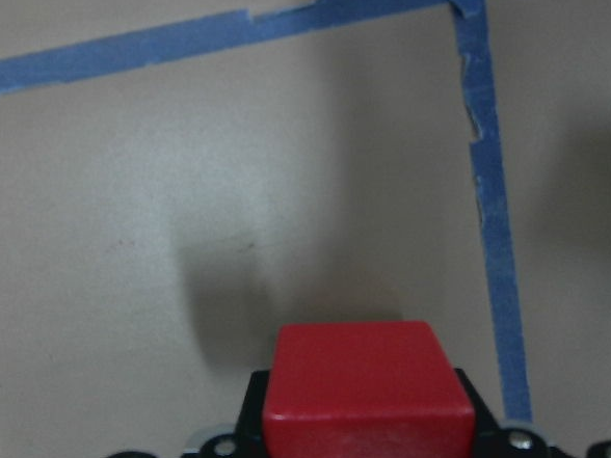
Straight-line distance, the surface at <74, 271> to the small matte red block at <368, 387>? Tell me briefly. Straight line: 10.0 centimetres.
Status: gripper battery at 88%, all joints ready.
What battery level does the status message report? The gripper battery is at 88%.
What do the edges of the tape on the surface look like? The edges are ragged, with torn and chipped bits in places.
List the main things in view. Red block, black gripper parts, blue tape, greyish surface
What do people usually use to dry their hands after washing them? A towel
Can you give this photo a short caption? Red block above a taped surface
